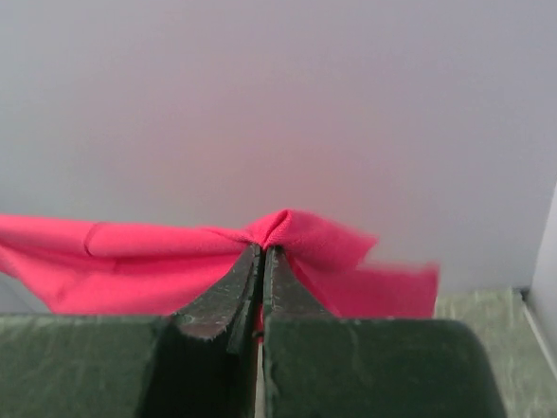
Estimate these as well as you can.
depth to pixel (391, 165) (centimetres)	58
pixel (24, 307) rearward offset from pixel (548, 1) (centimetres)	56
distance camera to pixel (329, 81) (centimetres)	50
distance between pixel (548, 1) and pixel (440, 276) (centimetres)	49
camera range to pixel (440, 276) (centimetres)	74
